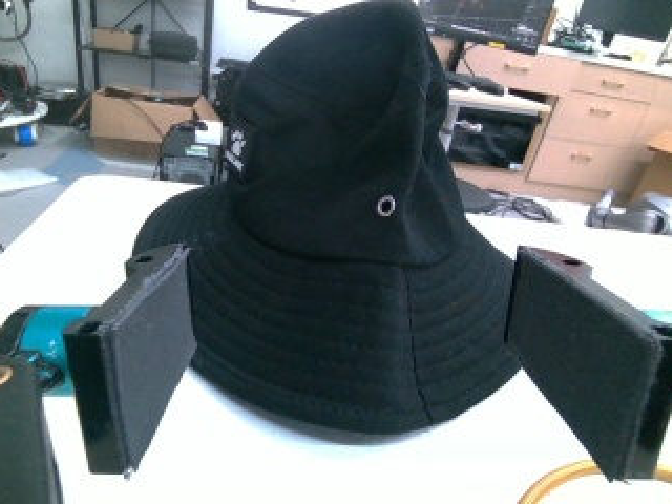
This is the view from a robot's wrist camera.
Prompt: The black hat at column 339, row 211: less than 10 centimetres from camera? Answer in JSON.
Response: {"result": false}

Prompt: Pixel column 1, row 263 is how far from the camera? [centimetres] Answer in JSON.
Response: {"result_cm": 25.8}

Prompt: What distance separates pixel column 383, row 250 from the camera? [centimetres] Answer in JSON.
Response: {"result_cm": 18.8}

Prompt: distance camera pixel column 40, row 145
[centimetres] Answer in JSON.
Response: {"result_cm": 229.3}

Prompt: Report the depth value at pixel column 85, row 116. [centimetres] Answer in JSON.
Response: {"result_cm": 257.7}

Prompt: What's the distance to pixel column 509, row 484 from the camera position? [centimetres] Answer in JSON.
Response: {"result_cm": 18.7}

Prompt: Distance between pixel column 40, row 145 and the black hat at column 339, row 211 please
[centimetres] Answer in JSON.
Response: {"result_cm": 266.0}

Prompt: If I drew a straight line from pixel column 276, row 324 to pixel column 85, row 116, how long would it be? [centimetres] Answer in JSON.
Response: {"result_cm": 290.5}

